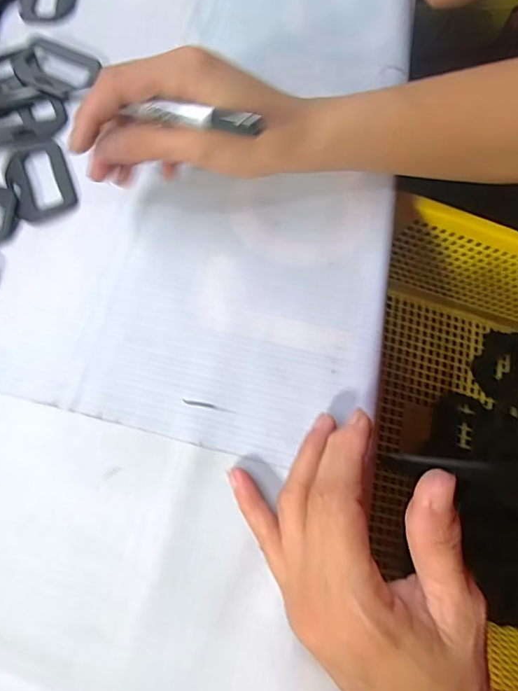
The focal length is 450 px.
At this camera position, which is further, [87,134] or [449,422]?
[449,422]

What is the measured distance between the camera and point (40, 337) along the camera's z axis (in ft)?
0.864

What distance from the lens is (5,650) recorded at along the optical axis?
0.225m

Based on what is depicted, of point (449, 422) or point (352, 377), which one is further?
point (449, 422)

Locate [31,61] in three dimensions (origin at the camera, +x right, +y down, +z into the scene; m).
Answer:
(-0.169, -0.212, 0.300)

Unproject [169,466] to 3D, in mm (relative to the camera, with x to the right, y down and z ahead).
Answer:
(-48, 63, 247)

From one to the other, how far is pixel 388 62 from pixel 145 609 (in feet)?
1.223

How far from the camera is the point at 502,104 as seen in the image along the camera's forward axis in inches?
8.84

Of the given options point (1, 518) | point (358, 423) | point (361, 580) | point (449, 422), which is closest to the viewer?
point (361, 580)

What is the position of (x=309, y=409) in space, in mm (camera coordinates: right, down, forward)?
(27, 33, 255)

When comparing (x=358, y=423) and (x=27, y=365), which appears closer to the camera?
(x=358, y=423)

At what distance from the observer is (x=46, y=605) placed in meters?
0.229

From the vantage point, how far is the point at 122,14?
1.064 feet

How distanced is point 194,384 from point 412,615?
0.141 m

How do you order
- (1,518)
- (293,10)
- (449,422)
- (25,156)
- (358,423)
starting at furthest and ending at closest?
(449,422), (293,10), (25,156), (1,518), (358,423)

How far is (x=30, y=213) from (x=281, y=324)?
17.9 cm

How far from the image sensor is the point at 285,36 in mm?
315

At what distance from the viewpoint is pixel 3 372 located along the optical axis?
0.258 meters

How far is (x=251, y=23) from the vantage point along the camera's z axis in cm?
31.6

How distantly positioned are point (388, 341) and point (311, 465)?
218 mm

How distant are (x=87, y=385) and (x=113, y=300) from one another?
5.2cm

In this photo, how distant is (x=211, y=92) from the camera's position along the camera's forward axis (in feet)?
0.678

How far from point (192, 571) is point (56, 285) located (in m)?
0.177
